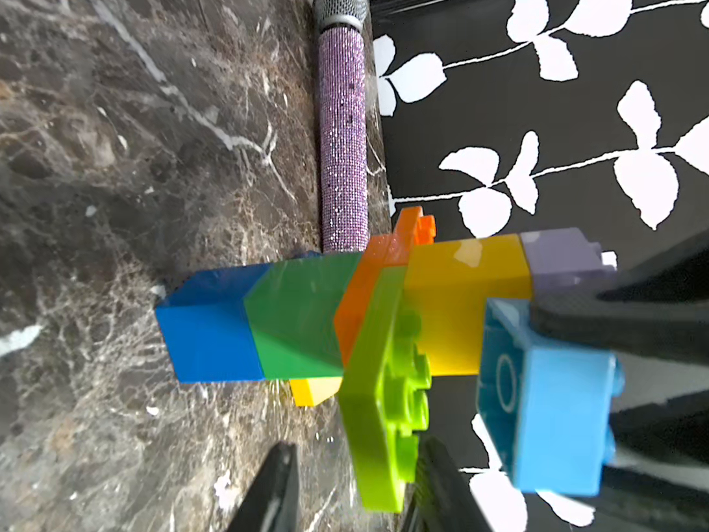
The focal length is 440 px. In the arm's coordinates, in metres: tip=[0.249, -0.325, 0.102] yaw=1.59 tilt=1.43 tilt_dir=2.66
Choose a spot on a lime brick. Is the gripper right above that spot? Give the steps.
Lime brick: at (382, 398)
Spot straight below the gripper: (34, 469)
Gap right in the picture ≈ 0.007 m
Gap up in the picture ≈ 0.013 m
Picture right, in the arm's axes = (cos(yaw), sin(yaw)) = (cos(1.59), sin(1.59)) = (-0.019, 1.000)
Picture up, in the arm's axes = (-sin(yaw), cos(yaw)) = (-1.000, -0.019)
Move = gap right × picture right + gap up × picture up = 0.007 × (-0.019, 1.000) + 0.013 × (-1.000, -0.019) = (-0.013, 0.007) m
Target = tip + move = (0.249, -0.325) + (-0.013, 0.007) = (0.236, -0.318) m
Distance to move = √((-0.013)² + 0.007²) = 0.015 m
Lined up (within 0.02 m)? 0.015 < 0.02, so yes
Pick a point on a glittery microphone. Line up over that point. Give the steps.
Glittery microphone: at (345, 136)
Spot straight below the gripper: (34, 469)
Gap right in the picture ≈ 0.150 m
Gap up in the picture ≈ 0.233 m
Picture right, in the arm's axes = (cos(yaw), sin(yaw)) = (cos(1.59), sin(1.59)) = (-0.019, 1.000)
Picture up, in the arm's axes = (-sin(yaw), cos(yaw)) = (-1.000, -0.019)
Move = gap right × picture right + gap up × picture up = 0.150 × (-0.019, 1.000) + 0.233 × (-1.000, -0.019) = (-0.236, 0.146) m
Target = tip + move = (0.249, -0.325) + (-0.236, 0.146) = (0.013, -0.179) m
Distance to move = √((-0.236)² + 0.146²) = 0.278 m
Lined up already (within 0.02 m)? 0.278 ≥ 0.02, so no
